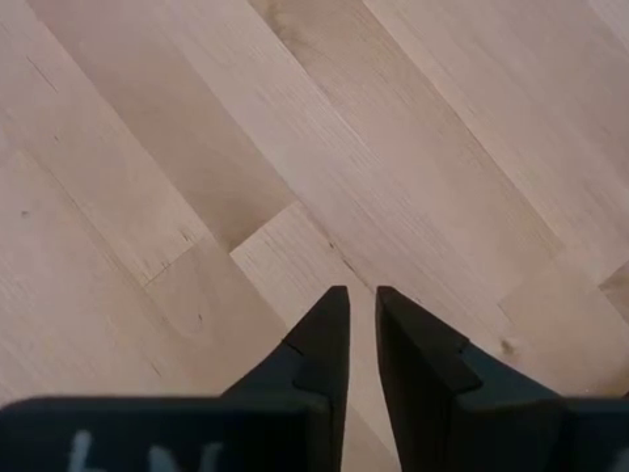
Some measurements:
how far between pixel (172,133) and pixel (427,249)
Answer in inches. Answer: 5.9
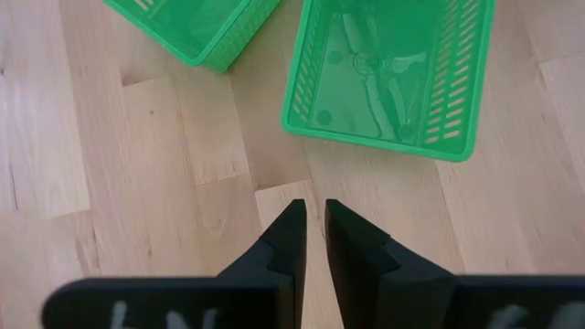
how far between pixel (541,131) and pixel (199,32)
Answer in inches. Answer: 11.1
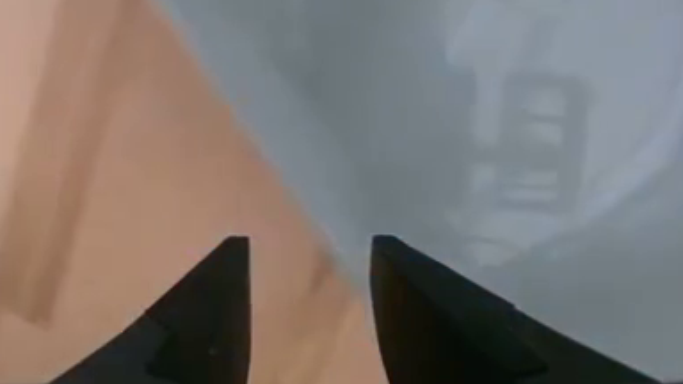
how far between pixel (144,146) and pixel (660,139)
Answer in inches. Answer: 5.6
